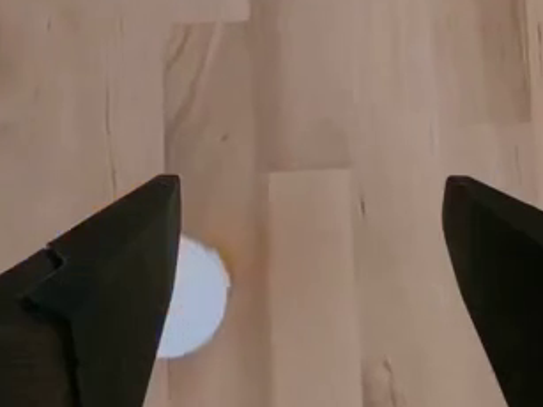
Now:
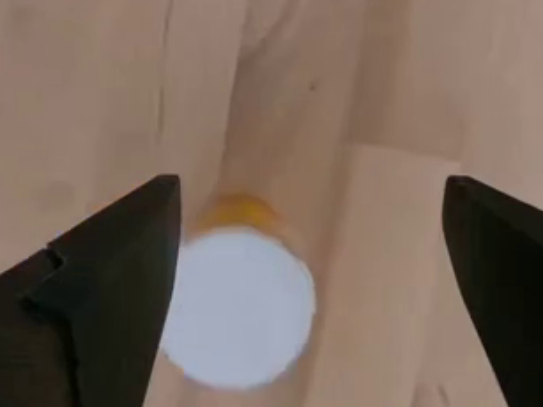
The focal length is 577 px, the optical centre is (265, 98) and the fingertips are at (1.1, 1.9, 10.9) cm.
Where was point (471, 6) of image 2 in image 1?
[329, 52]
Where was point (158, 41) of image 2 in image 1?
[103, 128]
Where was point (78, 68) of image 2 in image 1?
[46, 161]
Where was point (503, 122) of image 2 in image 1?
[375, 133]
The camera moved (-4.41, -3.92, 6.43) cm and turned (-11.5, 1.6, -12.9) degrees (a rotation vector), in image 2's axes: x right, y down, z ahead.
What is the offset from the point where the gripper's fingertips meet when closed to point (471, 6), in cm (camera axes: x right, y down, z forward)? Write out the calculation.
Match in image 1: (329, 52)
Lens distortion: small
Corrected for the turn = (329, 52) rotated by (11.5, -1.6, 12.9) degrees = (337, -52)
Shift in x = 337 - 471 = -134 px
Pixels from centre = 337 - 265 = 72 px
Depth = (focal length · move right - pixels from centre · move ahead) / shift = (577 · (-4.41) - 72 · 6.43) / (-134) = (-2544.57 - 462.96) / (-134) = -3007.53 / (-134) = 22.4 cm
Right of the camera = (x - centre x) · depth / focal length = (471 - 265) · 22.4 / 577 = 8.0 cm
Down from the camera = (y - centre y) · depth / focal length = (6 - 98) · 22.4 / 577 = -3.6 cm
From the fingertips = (right, down, depth) - fingertips = (8.0, -3.6, 22.4) - (1.1, 1.9, 10.9) = (6.9, -5.5, 11.5) cm
Between the fingers? no
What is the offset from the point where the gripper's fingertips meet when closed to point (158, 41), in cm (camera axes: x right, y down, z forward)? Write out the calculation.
Match in image 1: (103, 128)
Lens distortion: small
Corrected for the turn = (103, 128) rotated by (11.5, -1.6, 12.9) degrees = (93, -28)
Shift in y = -28 - 41 = -69 px
Pixels from centre = -28 - 98 = -126 px
Depth = (focal length · move down - pixels from centre · move ahead) / shift = (577 · (-3.92) - (-126) · 6.43) / (-69) = (-2261.84 - (-810.18)) / (-69) = -1451.66 / (-69) = 21.0 cm
Right of the camera = (x - centre x) · depth / focal length = (158 - 265) · 21.0 / 577 = -3.9 cm
Down from the camera = (y - centre y) · depth / focal length = (41 - 98) · 21.0 / 577 = -2.1 cm
From the fingertips = (right, down, depth) - fingertips = (-3.9, -2.1, 21.0) - (1.1, 1.9, 10.9) = (-5.0, -4.0, 10.1) cm
Between the fingers? no
